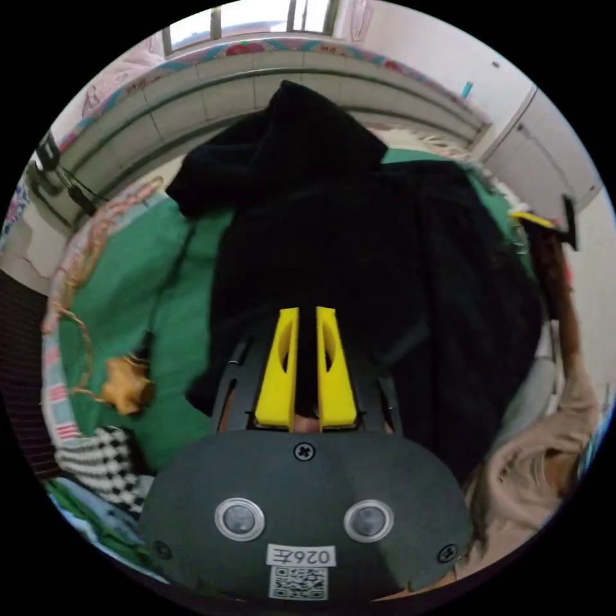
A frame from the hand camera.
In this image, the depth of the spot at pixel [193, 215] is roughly 0.27 metres.
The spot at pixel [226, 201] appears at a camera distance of 0.27 metres.
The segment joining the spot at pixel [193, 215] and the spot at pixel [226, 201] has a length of 0.07 metres.
